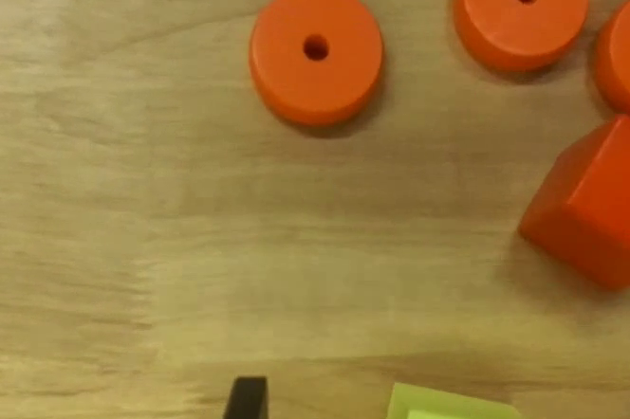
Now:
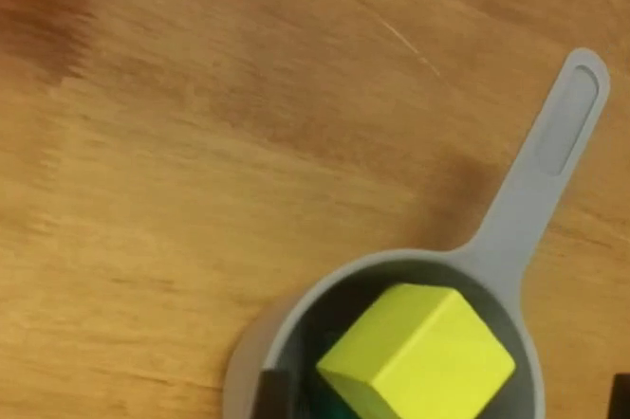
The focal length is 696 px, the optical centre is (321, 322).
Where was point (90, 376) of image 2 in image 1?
out of view
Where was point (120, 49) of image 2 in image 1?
out of view
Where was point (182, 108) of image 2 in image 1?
out of view
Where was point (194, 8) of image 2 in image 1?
out of view
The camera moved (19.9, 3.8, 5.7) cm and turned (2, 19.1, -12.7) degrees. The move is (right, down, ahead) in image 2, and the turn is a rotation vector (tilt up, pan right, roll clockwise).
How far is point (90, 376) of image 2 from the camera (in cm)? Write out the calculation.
Same point in image 1: out of view, so can't triangulate
Depth by eye ≈ 20.6 cm
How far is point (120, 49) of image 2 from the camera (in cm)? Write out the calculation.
Same point in image 1: out of view, so can't triangulate
Depth by eye ≈ 21.2 cm
